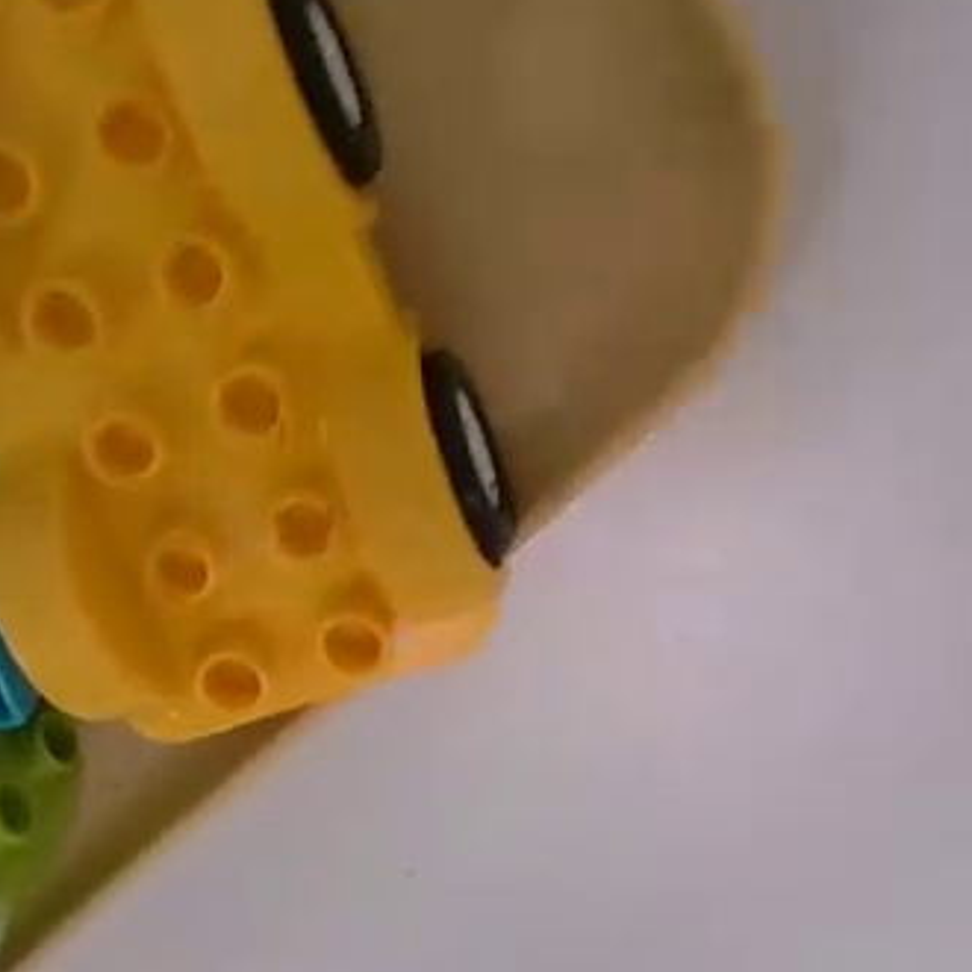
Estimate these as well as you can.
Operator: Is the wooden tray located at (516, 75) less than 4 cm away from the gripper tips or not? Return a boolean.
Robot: False
